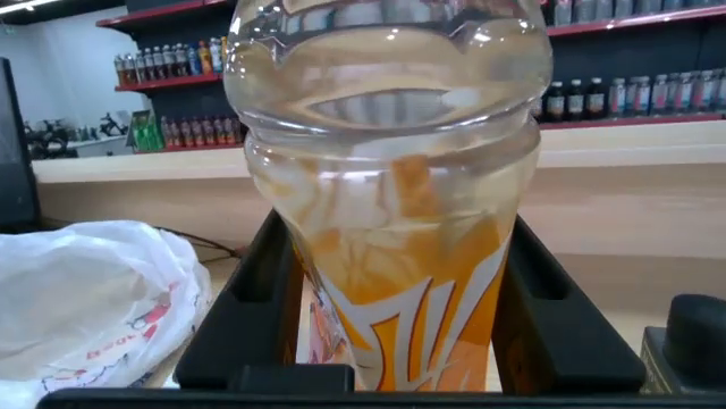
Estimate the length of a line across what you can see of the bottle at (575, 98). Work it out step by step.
Physical span ≈ 18.9 cm
Opposite edges: (575, 80), (575, 120)
Span in pixels = 120 - 80 = 40 px
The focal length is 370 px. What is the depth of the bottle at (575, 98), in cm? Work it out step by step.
Distance from the camera = focal length * physical span / span in pixels = 370 * 18.9 / 40 = 174.8 cm
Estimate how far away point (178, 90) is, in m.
2.346
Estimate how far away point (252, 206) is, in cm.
68.4
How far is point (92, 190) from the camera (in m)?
0.770
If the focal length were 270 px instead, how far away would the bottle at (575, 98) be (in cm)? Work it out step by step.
Distance from the camera = focal length * physical span / span in pixels = 270 * 18.9 / 40 = 127.6 cm
